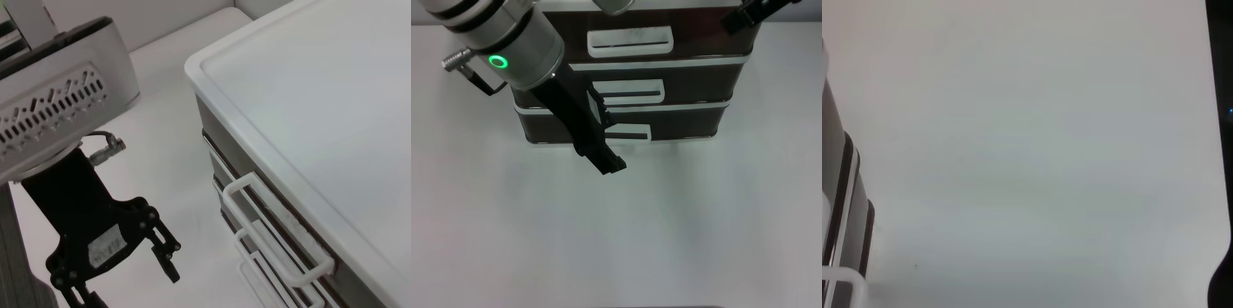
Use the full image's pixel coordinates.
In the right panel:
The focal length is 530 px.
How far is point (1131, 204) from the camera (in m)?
0.457
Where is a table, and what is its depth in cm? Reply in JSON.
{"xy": [1044, 218], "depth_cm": 44.5}
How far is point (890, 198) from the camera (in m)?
0.442
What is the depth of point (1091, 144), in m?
0.480
